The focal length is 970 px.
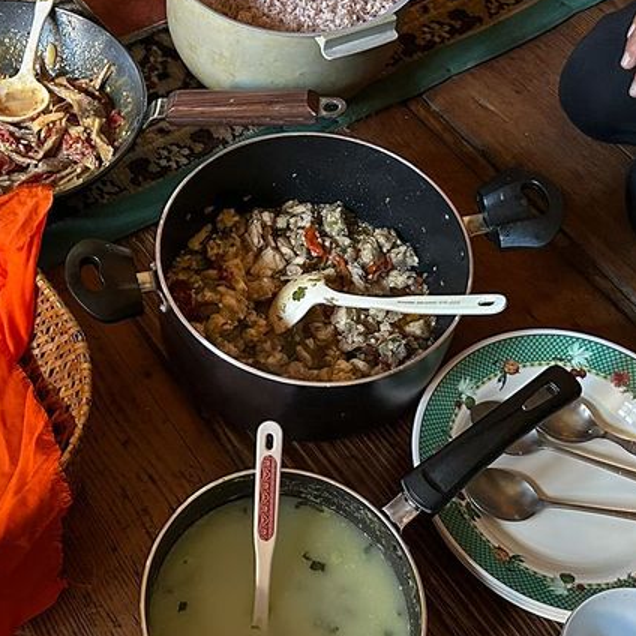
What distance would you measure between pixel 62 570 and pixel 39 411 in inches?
5.8

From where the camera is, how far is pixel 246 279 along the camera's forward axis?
92cm

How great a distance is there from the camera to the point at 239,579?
747mm

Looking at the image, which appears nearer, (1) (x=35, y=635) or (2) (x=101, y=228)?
(1) (x=35, y=635)

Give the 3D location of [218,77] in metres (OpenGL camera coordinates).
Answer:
(-0.11, 0.28, -1.10)

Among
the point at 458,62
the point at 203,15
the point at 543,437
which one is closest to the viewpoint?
the point at 543,437

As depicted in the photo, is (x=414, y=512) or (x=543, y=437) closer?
(x=414, y=512)

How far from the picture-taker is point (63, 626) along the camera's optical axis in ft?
2.62

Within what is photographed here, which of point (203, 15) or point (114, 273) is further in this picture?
point (203, 15)

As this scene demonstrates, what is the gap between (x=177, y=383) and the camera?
0.94 metres

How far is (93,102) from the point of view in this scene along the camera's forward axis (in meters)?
1.08

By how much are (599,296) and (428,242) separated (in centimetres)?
23

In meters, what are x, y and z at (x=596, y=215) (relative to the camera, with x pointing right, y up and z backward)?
(0.32, 0.12, -1.12)

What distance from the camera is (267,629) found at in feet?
2.41

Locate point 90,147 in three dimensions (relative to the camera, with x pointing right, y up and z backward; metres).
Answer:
(-0.25, 0.19, -1.05)

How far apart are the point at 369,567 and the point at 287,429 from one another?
0.47 feet

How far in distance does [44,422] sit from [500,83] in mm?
745

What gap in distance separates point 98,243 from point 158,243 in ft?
0.17

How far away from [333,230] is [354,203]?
0.04 m

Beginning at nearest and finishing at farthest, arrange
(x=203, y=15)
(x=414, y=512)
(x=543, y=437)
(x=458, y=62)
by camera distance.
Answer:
(x=414, y=512)
(x=543, y=437)
(x=203, y=15)
(x=458, y=62)

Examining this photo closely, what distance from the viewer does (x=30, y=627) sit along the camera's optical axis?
791 millimetres

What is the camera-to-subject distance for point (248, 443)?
908mm

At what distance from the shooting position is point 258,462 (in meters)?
0.67
